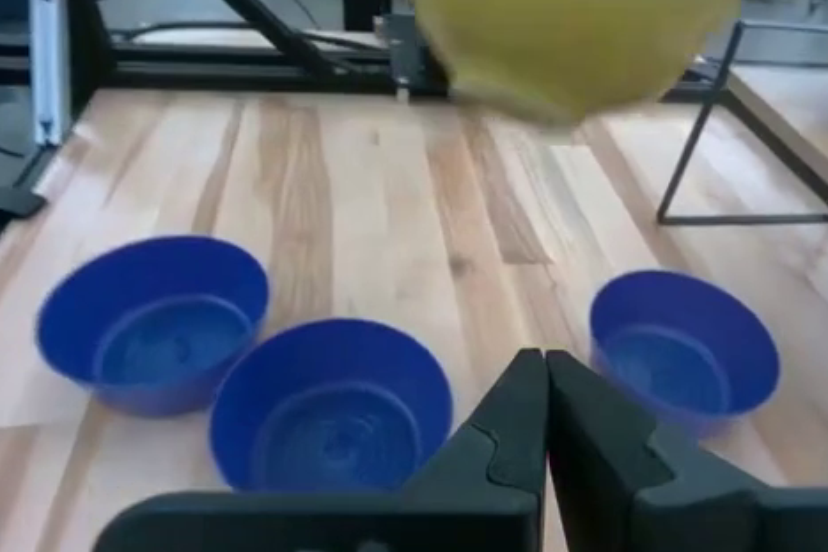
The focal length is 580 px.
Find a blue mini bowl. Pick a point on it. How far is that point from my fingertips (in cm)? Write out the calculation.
Where the fingertips would meet: pixel (545, 366), depth ≈ 10.9 cm
Blue mini bowl: pixel (685, 352), depth ≈ 39.5 cm
Ahead = object depth - fingertip depth = 39.5 - 10.9 = 28.6 cm
Right of the fingertips ≈ 12.4 cm
Down from the fingertips ≈ 3.9 cm
Straight-line distance = √(ahead² + right² + down²) = √(28.6² + 12.4² + 3.9²) = 31.4 cm
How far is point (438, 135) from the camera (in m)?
0.579
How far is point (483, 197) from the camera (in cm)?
50.9
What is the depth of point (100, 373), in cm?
32.7
